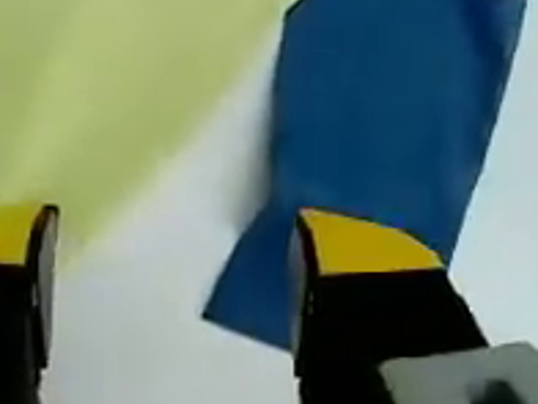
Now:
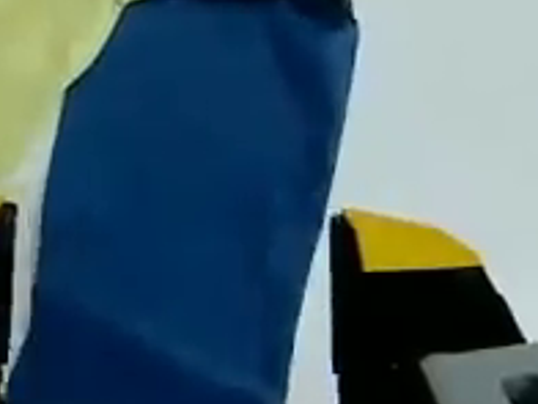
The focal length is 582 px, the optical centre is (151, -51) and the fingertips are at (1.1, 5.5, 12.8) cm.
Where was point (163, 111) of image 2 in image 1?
[372, 39]
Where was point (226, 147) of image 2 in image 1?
[420, 82]
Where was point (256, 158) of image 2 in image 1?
[440, 97]
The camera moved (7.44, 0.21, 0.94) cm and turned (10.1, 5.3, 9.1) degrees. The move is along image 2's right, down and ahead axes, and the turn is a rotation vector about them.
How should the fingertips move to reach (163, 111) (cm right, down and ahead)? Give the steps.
In image 1: (372, 39)
Lens distortion: too large to triangulate
Depth by eye: about 21.8 cm
Right of the camera = (x - centre x) * depth / focal length = (163 - 151) * 21.8 / 582 = 0.4 cm
Down from the camera = (y - centre y) * depth / focal length = (111 - (-51)) * 21.8 / 582 = 6.1 cm
From the fingertips = (right, down, depth) - fingertips = (0.4, 6.1, 21.8) - (1.1, 5.5, 12.8) = (-0.7, 0.6, 9.0) cm
Would closing now pinch that exact spot? no
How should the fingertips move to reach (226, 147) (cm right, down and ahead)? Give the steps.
In image 1: (420, 82)
Lens distortion: too large to triangulate
Depth by eye: about 21.0 cm
Right of the camera: about 2.8 cm
Down from the camera: about 7.5 cm
From the fingertips = (right, down, depth) - fingertips = (2.8, 7.5, 21.0) - (1.1, 5.5, 12.8) = (1.7, 2.0, 8.2) cm
Would closing now pinch that exact spot? no
